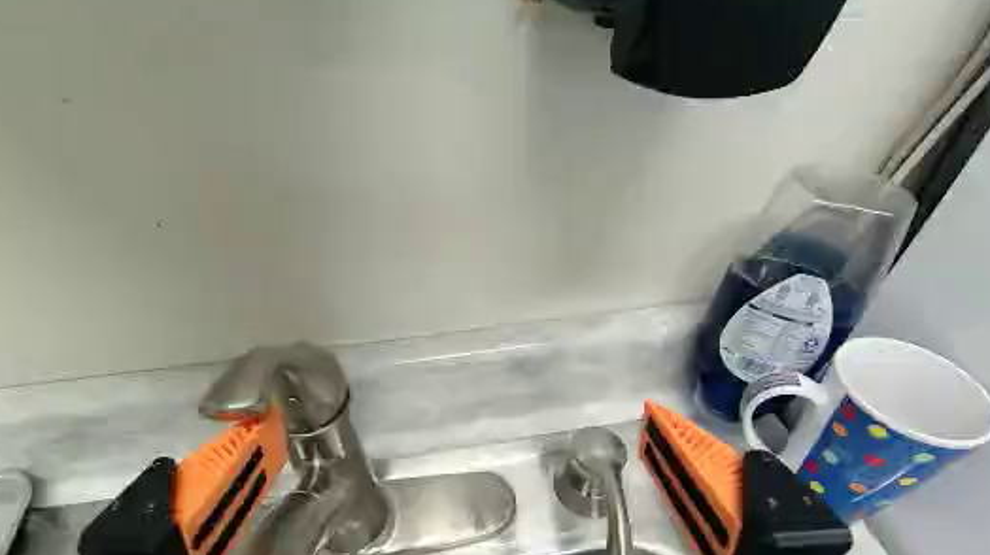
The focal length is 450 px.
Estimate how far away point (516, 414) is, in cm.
42.8
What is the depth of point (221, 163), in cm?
26.4
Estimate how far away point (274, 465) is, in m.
0.179
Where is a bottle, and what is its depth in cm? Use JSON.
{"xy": [824, 240], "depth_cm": 28.1}
